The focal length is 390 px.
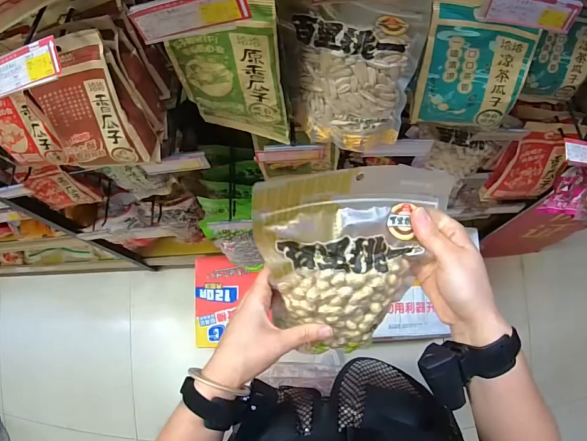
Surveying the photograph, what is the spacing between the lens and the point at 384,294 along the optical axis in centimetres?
35.0

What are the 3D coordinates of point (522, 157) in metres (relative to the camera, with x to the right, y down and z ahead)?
(0.425, -0.124, 0.621)

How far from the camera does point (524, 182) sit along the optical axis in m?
0.678

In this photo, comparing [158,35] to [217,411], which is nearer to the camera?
[158,35]

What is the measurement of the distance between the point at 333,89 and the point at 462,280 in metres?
0.253

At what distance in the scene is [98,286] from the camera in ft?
4.614

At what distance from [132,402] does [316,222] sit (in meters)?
1.327

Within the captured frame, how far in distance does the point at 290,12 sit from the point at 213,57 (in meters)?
0.100

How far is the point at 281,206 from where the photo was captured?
1.004 ft

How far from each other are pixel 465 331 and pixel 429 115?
27.3cm

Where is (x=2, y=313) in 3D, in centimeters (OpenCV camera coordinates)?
(-133.0, 39.2, 134.0)

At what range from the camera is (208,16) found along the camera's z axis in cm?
26.9

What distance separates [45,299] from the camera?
1.380m

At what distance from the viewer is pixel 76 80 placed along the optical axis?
36.4 cm

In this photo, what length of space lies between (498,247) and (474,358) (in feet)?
3.315

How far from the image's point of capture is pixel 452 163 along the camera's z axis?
2.258 feet

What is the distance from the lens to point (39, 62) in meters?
0.269

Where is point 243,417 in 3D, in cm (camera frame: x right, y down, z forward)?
(-5.3, 20.4, 36.2)

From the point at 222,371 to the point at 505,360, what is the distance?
0.263 meters
